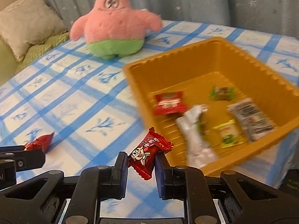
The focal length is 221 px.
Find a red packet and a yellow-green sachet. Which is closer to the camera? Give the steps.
Red packet: pixel (169, 102), depth ≈ 34.5 cm
Yellow-green sachet: pixel (228, 134), depth ≈ 29.1 cm
Depths: 29.1 < 34.5
Closer: yellow-green sachet
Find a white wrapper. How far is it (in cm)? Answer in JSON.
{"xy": [196, 136], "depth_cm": 28.7}
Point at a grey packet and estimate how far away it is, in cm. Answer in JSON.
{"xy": [252, 119], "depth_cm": 28.5}
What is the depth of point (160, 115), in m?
0.37
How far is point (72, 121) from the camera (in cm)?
42.8
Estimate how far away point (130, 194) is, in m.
0.28
